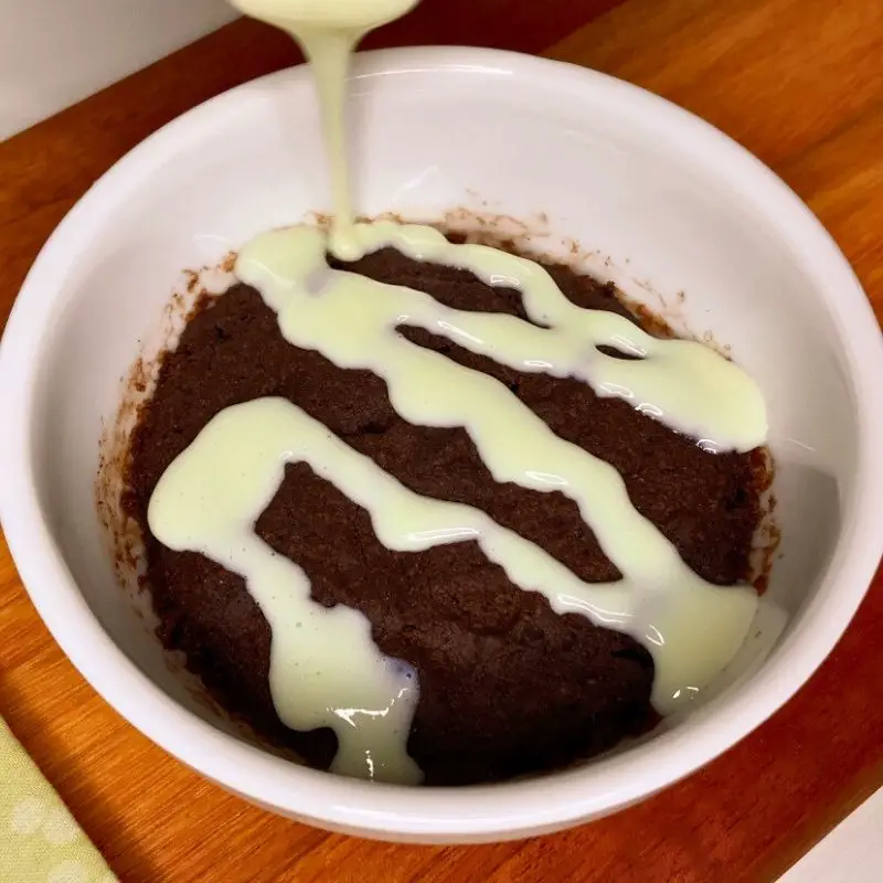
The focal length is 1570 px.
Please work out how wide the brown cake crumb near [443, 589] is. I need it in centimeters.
My estimate is 9.8cm.
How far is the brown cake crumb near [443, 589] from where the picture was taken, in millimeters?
About 245mm from the camera.
